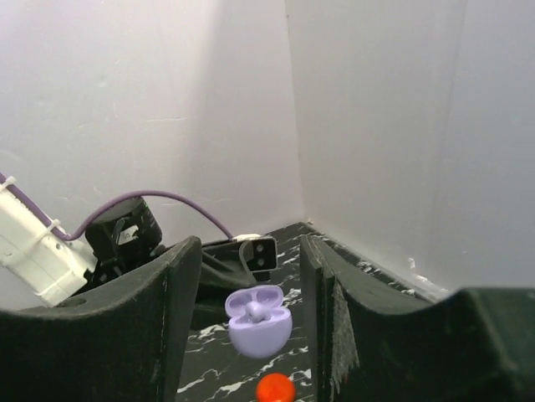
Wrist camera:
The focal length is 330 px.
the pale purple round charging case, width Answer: That'd be about 0.047 metres.
